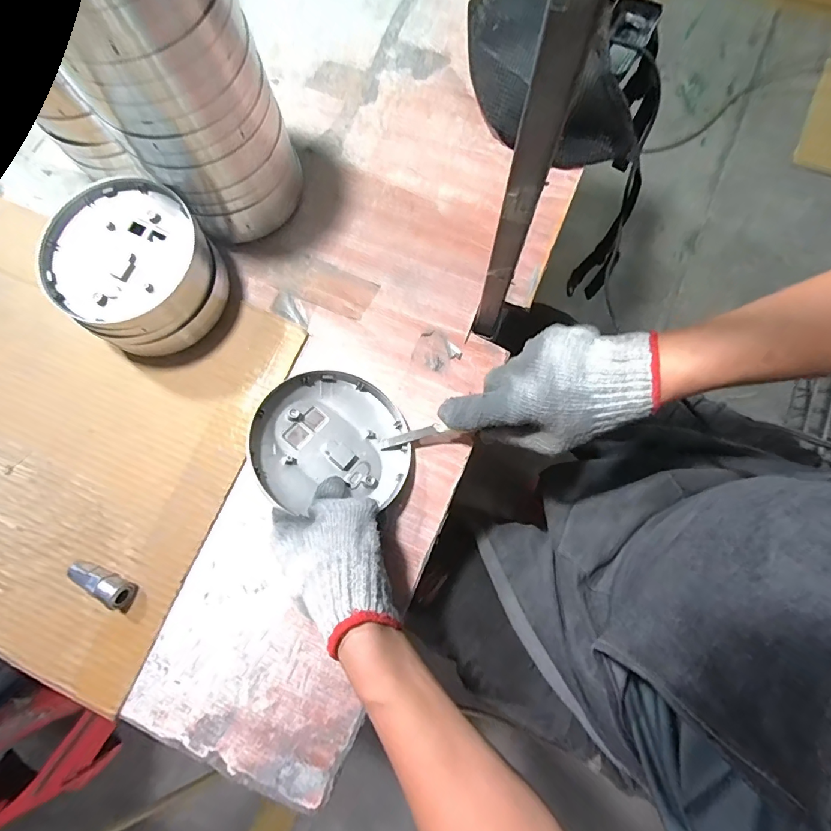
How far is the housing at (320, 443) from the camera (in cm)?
40.0
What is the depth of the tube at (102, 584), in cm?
40.1
